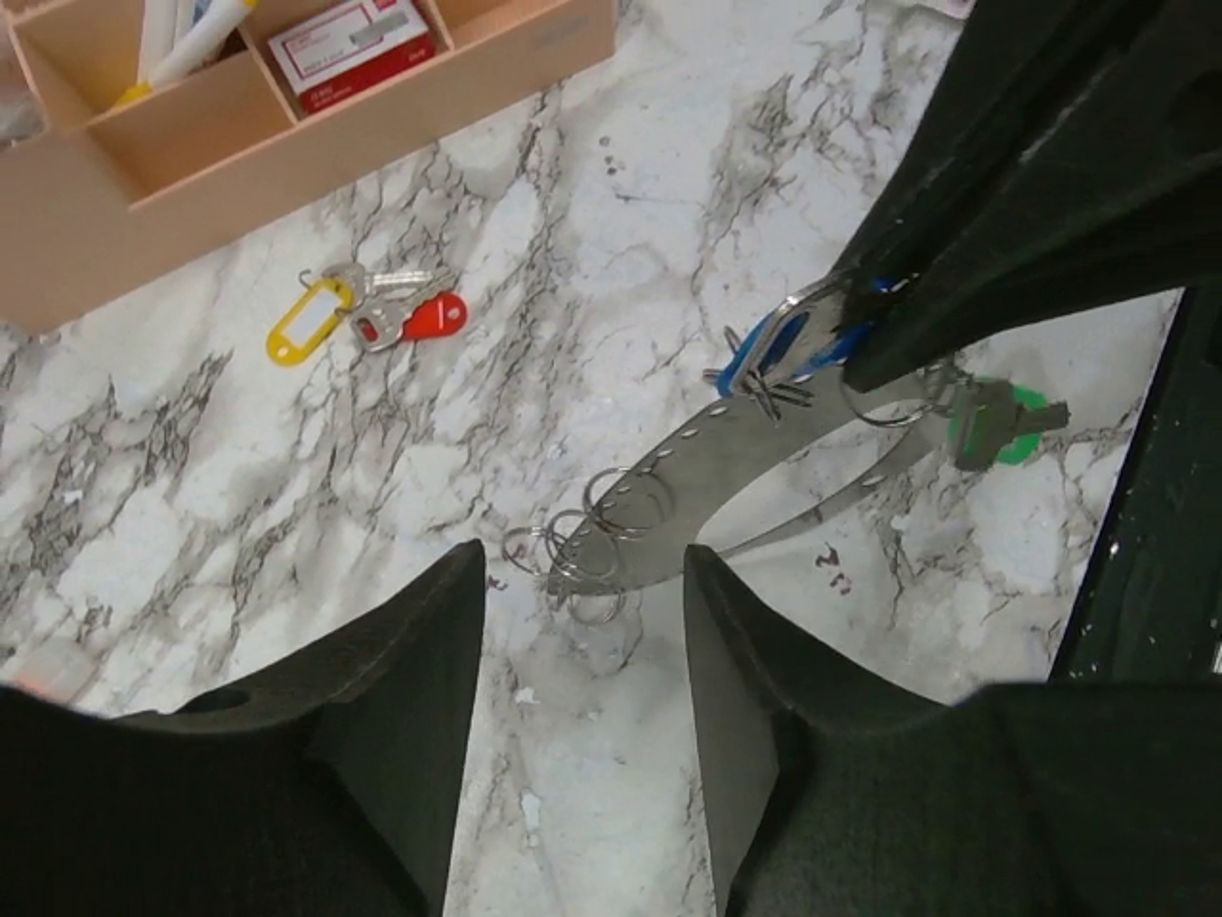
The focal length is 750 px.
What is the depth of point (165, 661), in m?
0.304
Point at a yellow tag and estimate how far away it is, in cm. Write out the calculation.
Position in the image: (312, 319)
Edges: (274, 362), (344, 283)
Size in pixels = sqrt((344 - 274)^2 + (362 - 283)^2) = 106 px
True size: about 4.8 cm
Distance from the camera = focal length * true size / size in pixels = 750 * 4.8 / 106 = 34.0 cm
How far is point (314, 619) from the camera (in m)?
0.306
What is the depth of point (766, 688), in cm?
7.8
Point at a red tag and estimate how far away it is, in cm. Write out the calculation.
Position in the image: (443, 316)
Edges: (404, 335), (465, 304)
Size in pixels = sqrt((465 - 404)^2 + (335 - 304)^2) = 68 px
True size: about 3.1 cm
Distance from the camera = focal length * true size / size in pixels = 750 * 3.1 / 68 = 34.2 cm
